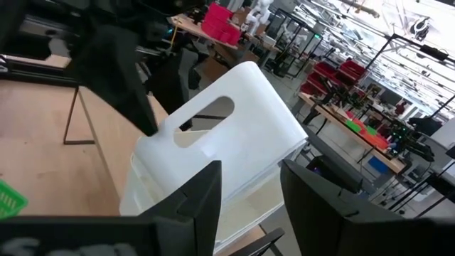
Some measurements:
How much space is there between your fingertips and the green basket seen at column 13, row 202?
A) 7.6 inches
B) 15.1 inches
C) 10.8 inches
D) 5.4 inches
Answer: B
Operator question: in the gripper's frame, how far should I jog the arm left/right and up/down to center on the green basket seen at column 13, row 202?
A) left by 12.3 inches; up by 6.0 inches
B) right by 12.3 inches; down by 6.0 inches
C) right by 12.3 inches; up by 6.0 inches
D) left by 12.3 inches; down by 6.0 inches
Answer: D
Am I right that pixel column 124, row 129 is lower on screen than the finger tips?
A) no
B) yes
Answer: A
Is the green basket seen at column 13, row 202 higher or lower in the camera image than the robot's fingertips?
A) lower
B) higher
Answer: A
